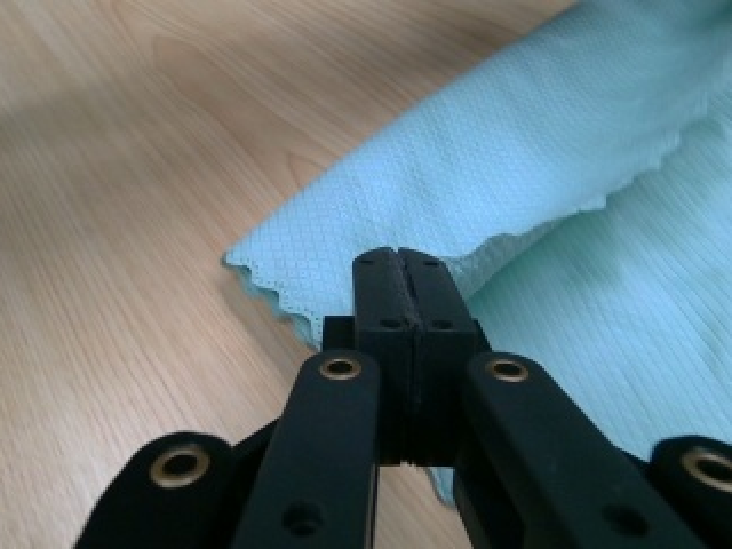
1. Give me the depth of point (110, 26).
A) 10.4 inches B) 4.8 inches
A)
2. Could you estimate how far point (460, 101) is from the camera?
A) 67.0 inches B) 31.5 inches C) 6.9 inches D) 14.8 inches
C)
3. Estimate depth: point (630, 428).
A) 4.9 inches B) 2.3 inches C) 1.1 inches D) 0.5 inches
A)
